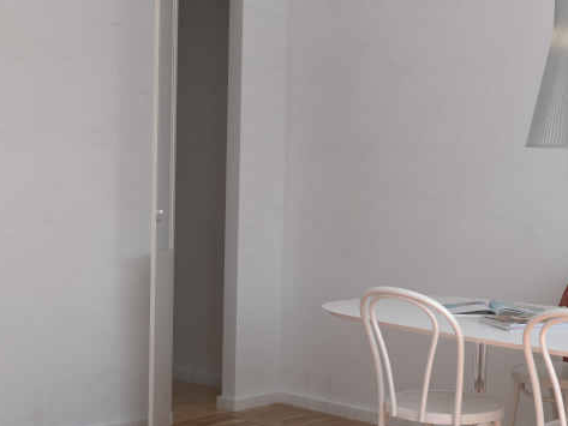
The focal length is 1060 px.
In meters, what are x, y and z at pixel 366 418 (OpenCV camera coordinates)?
(0.42, 1.04, 5.37)

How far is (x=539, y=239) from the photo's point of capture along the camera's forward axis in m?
4.67

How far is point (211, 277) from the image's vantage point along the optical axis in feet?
20.3

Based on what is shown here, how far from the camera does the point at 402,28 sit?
17.1ft

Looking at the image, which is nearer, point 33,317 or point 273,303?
point 33,317

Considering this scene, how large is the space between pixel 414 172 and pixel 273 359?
53.7 inches

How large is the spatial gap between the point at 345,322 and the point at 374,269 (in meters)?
0.34

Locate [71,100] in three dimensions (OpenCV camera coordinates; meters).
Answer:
(-0.93, -0.50, 4.80)

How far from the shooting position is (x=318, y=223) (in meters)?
5.61

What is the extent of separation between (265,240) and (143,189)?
0.86 m

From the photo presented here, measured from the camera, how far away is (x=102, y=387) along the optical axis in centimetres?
499

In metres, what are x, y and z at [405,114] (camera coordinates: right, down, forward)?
(0.59, -0.48, 5.20)

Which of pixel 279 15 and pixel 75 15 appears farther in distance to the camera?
pixel 279 15

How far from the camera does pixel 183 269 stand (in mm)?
6378

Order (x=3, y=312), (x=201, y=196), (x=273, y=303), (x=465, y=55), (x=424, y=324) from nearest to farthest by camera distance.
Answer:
(x=424, y=324), (x=3, y=312), (x=465, y=55), (x=273, y=303), (x=201, y=196)

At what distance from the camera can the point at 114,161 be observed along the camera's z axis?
4.98 m

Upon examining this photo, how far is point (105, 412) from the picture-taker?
5.00 meters

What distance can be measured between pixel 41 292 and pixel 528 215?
218 cm

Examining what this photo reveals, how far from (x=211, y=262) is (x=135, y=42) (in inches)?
63.3

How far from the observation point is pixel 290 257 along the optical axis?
5761 mm

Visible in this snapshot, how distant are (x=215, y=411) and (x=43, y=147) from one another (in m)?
1.72

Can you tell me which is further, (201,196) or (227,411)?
(201,196)

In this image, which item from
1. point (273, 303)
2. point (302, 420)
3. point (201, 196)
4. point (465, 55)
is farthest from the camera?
point (201, 196)
